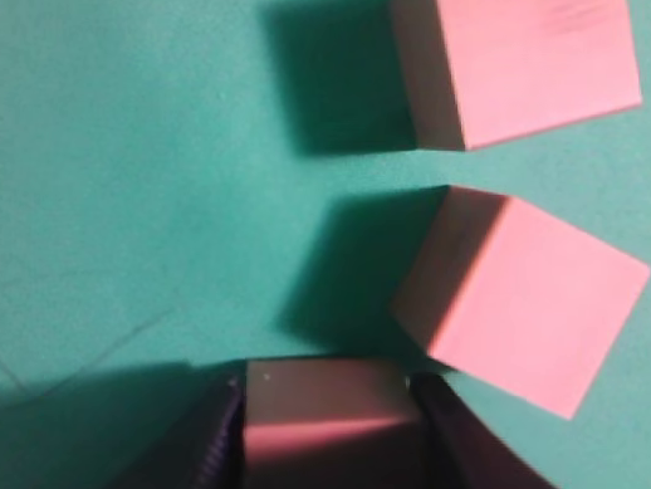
Say the depth of pixel x=400, y=385. Give it in m. 0.12 m.
What depth does the camera see pixel x=625, y=267 at (m)? 0.11 m.
Please give distance of pixel x=28, y=482 from pixel x=319, y=155. Give it in m. 0.09 m.
